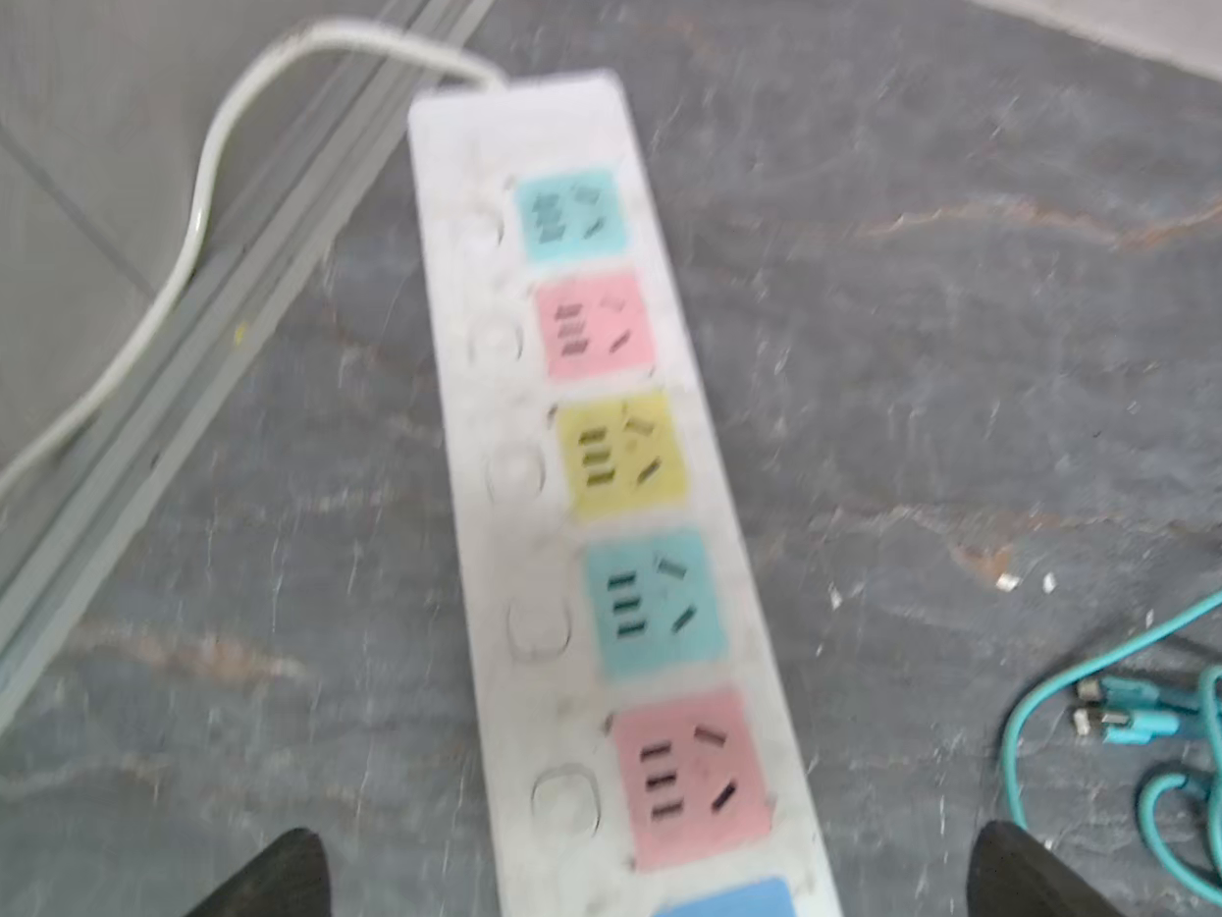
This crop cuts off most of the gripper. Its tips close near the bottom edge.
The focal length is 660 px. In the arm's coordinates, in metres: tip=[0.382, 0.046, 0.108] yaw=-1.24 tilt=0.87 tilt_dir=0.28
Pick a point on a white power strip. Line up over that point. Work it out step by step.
White power strip: at (628, 549)
Going straight down, the gripper lands at: (629, 843)
Gap right in the image ≈ -0.001 m
Gap up in the image ≈ 0.071 m
Image right, in the arm's axes = (cos(yaw), sin(yaw)) = (cos(-1.24), sin(-1.24)) = (0.325, -0.946)
Image up, in the arm's axes = (-sin(yaw), cos(yaw)) = (0.946, 0.325)
Move = gap right * image right + gap up * image up = -0.001 * (0.325, -0.946) + 0.071 * (0.946, 0.325) = (0.067, 0.024) m
New position = tip + move = (0.382, 0.046) + (0.067, 0.024) = (0.449, 0.070) m
Distance to move = sqrt(0.067^2 + 0.024^2) = 0.071 m
Already lined up (within 0.02 m)? 0.071 >= 0.02, so no
